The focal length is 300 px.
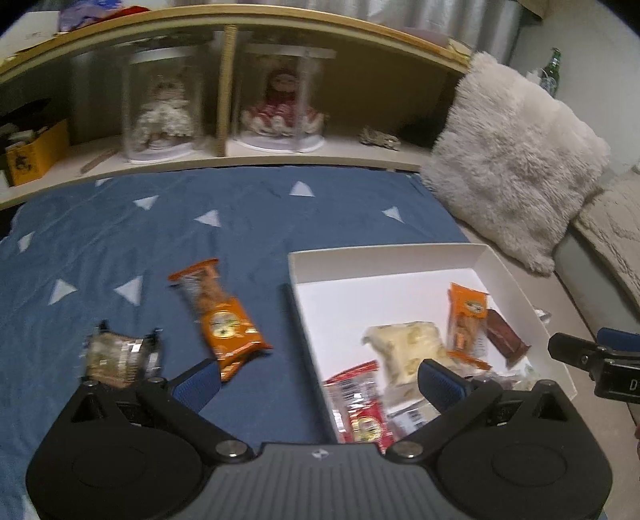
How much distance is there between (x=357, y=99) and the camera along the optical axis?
2.269 ft

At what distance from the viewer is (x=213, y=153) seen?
1.606ft

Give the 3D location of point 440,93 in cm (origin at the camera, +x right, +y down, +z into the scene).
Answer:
(37.8, -61.8, 72.1)

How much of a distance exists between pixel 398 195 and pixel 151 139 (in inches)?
18.79

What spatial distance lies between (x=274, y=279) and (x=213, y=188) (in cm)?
20.0

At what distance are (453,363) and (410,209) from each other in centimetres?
30.7

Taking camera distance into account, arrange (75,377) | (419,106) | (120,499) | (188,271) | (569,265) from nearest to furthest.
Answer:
(120,499)
(75,377)
(188,271)
(569,265)
(419,106)

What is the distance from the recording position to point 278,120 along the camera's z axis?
0.497m

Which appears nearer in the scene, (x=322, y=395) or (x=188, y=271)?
(x=322, y=395)

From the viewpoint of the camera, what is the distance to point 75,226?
1.056 feet

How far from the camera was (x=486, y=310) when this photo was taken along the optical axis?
34.8cm

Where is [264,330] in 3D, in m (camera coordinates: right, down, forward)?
(-0.058, 0.041, 0.312)

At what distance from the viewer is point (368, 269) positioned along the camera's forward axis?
378 mm

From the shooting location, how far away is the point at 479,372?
0.291 metres

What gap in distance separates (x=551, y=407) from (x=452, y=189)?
1.766ft

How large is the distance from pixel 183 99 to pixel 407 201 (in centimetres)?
46.0

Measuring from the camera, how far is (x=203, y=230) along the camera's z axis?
0.375 meters

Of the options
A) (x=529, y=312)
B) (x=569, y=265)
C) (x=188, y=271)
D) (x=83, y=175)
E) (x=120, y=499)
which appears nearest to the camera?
(x=120, y=499)

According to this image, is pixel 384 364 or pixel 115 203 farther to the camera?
pixel 115 203

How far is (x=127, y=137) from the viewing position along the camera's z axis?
41.5cm

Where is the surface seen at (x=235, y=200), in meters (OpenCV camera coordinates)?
(-0.127, -0.140, 0.427)

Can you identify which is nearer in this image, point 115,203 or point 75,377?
point 75,377

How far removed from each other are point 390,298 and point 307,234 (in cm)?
14.5
